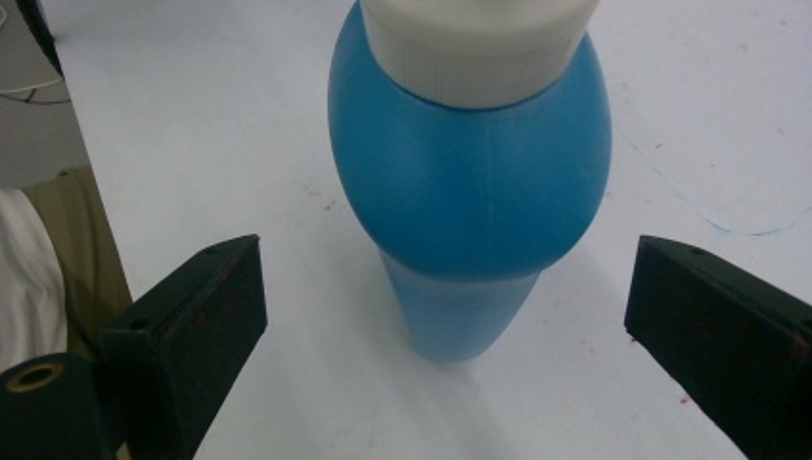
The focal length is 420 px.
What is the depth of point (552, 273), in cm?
22.7
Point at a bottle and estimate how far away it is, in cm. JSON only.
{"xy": [470, 181], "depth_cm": 6.3}
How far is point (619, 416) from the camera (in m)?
0.198
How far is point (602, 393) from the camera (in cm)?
20.3
